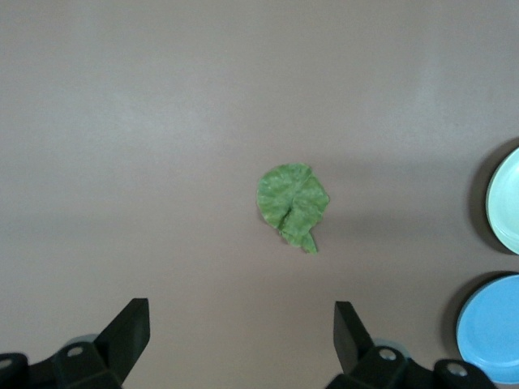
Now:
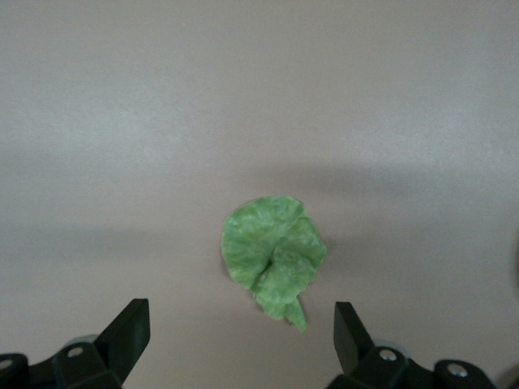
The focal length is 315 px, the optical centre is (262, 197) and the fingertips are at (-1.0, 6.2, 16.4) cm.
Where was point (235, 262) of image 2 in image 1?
[266, 209]
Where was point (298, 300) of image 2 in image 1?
[310, 233]
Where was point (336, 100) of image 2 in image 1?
[331, 95]
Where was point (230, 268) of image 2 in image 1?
[263, 213]
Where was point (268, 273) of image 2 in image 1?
[289, 216]
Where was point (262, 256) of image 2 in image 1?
[284, 204]
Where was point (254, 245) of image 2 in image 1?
[279, 197]
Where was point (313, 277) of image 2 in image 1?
[320, 218]
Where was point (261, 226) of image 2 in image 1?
[283, 184]
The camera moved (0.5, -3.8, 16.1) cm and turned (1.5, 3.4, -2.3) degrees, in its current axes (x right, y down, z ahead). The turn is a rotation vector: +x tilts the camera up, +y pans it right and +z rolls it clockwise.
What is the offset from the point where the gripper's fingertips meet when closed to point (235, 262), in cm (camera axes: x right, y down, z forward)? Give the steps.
Match in image 1: (266, 209)
Lens distortion: small
Corrected for the turn = (266, 209) rotated by (-1.5, -3.4, 2.3) degrees = (247, 217)
Disparity in y = 217 − 262 = -45 px
Pixels from centre = 217 − 197 = 20 px
Depth = (focal length × move down − pixels from centre × move ahead) ÷ disparity = (315 × (-3.8) − 20 × 16.1) ÷ (-45) = (-1197 − 322) ÷ (-45) = -1519 ÷ (-45) = 33.8 cm
Right of the camera = (x − centre x) × depth ÷ focal length = (235 − 262) × 33.8 ÷ 315 = -2.9 cm
Down from the camera = (y − centre y) × depth ÷ focal length = (262 − 197) × 33.8 ÷ 315 = 7.0 cm
Offset = (right, down, depth) − fingertips = (-2.9, 7.0, 33.8) − (-1.0, 6.2, 16.4) = (-1.9, 0.8, 17.4) cm
Between the fingers? no
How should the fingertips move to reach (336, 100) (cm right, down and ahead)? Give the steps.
Match in image 1: (331, 95)
Lens distortion: small
Corrected for the turn = (331, 95) rotated by (-1.5, -3.4, 2.3) degrees = (315, 108)
Disparity in x = 315 − 336 = -21 px
Pixels from centre = 315 − 262 = 53 px
Depth = (focal length × move right − pixels from centre × move ahead) ÷ disparity = (315 × 0.5 − 53 × 16.1) ÷ (-21) = (157.5 − 853.3) ÷ (-21) = -695.8 ÷ (-21) = 33.1 cm
Right of the camera = (x − centre x) × depth ÷ focal length = (336 − 262) × 33.1 ÷ 315 = 7.8 cm
Down from the camera = (y − centre y) × depth ÷ focal length = (100 − 197) × 33.1 ÷ 315 = -10.2 cm
Offset = (right, down, depth) − fingertips = (7.8, -10.2, 33.1) − (-1.0, 6.2, 16.4) = (8.8, -16.4, 16.7) cm
Between the fingers? no
